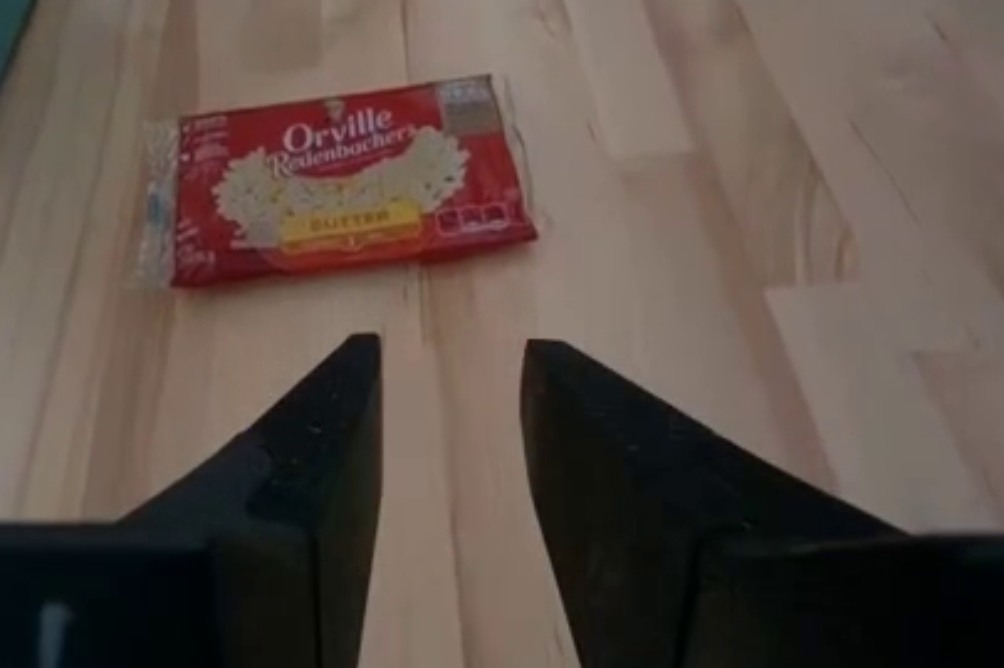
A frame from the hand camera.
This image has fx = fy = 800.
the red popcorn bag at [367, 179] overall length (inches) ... 7
